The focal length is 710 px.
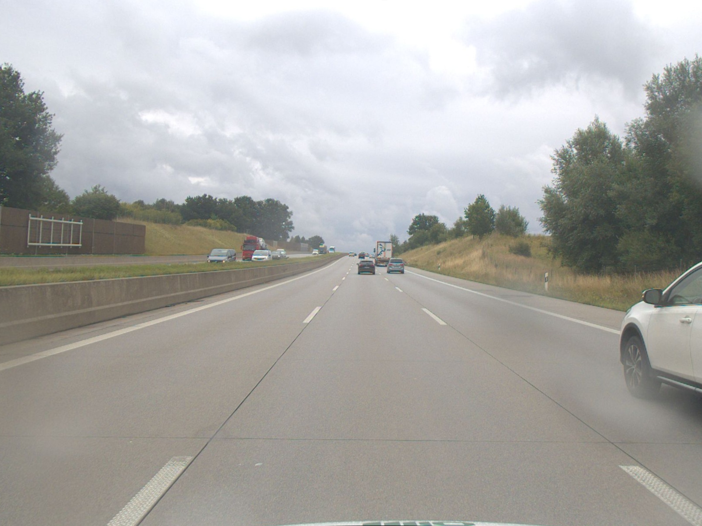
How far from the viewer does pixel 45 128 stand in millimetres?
62790

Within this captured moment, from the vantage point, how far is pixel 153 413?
721 centimetres

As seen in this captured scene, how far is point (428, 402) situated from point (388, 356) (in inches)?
152

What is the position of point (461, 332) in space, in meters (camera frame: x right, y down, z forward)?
(2.45, 1.47, 15.58)

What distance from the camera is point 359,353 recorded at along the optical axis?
11.9 m

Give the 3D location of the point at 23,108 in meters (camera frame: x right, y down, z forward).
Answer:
(-28.51, -12.83, 63.04)

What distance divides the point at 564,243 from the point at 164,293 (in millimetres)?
41427

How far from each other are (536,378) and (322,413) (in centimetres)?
358

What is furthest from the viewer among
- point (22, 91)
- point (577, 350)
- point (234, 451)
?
point (22, 91)

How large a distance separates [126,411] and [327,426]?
2075 millimetres

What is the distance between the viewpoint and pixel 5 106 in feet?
197

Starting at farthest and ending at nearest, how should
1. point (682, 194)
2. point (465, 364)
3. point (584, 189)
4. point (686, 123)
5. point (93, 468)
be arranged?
point (584, 189), point (686, 123), point (682, 194), point (465, 364), point (93, 468)

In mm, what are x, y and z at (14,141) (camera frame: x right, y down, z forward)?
(-26321, -9107, 56639)

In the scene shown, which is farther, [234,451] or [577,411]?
[577,411]

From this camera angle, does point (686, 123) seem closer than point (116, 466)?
No

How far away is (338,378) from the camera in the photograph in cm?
937

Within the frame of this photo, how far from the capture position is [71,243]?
64866 millimetres

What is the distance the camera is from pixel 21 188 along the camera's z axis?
60492 mm

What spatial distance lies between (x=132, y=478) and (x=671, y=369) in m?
5.50

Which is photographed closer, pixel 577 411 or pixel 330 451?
pixel 330 451

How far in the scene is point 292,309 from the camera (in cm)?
2220

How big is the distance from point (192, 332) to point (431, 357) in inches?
226

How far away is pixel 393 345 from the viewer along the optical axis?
43.3 feet
